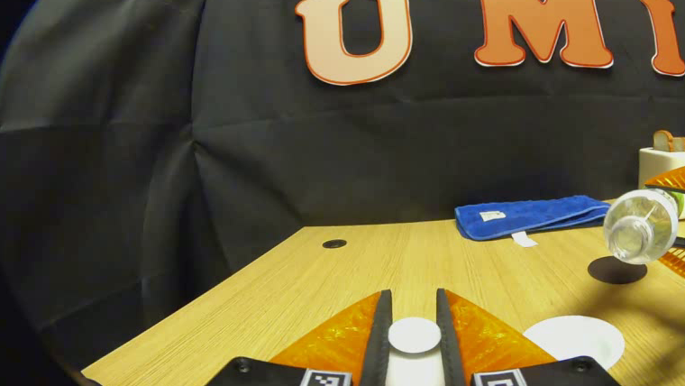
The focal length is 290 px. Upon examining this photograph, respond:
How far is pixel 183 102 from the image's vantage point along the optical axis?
680 mm

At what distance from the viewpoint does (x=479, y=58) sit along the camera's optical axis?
0.536 metres

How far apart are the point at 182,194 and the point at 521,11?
990mm

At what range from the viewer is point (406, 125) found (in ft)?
2.151

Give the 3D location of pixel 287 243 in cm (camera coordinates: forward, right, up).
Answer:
(70.0, -13.9, -14.2)

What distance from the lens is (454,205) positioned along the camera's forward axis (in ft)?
2.230

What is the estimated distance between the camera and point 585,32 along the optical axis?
1.265ft

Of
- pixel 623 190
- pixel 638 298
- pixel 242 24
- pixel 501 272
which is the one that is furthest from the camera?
pixel 242 24

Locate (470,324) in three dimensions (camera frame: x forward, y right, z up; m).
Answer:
(0.102, 0.050, -0.065)

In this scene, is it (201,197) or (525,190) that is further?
(201,197)

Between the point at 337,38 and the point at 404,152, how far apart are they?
14.74 inches

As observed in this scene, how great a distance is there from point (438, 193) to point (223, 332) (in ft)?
1.914

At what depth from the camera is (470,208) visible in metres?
0.647

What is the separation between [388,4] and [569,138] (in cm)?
58.8

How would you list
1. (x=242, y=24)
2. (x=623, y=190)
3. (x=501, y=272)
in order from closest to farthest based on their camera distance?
(x=501, y=272), (x=623, y=190), (x=242, y=24)

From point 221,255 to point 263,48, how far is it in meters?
0.675

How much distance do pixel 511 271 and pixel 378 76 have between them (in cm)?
55.9

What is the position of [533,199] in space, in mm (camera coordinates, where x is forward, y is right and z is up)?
(594, 462, -26)

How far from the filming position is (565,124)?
50.1cm

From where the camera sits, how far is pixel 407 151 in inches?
26.60

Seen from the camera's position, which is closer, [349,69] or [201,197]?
[349,69]

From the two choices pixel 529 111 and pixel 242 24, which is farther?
pixel 242 24

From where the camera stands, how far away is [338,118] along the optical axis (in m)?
0.695
